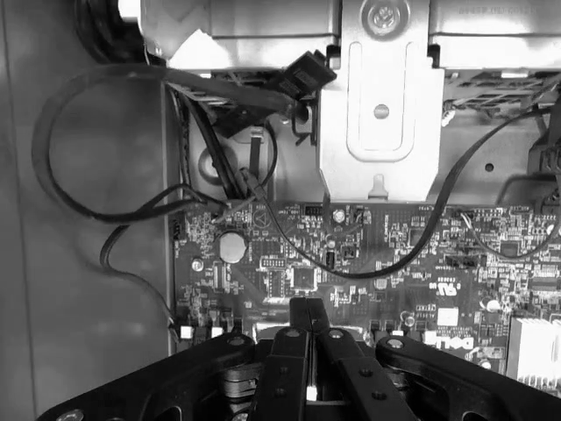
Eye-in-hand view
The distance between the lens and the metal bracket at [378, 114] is 13.9 cm.
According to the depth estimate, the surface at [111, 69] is 11.2 cm from the camera.
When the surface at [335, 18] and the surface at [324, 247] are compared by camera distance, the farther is the surface at [324, 247].
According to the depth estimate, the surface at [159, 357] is 22.3 cm from the camera.
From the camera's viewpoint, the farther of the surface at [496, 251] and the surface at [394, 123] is the surface at [496, 251].
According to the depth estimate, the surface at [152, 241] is 20.9 cm from the camera.
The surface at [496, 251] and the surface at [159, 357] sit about 23.0 cm from each other.
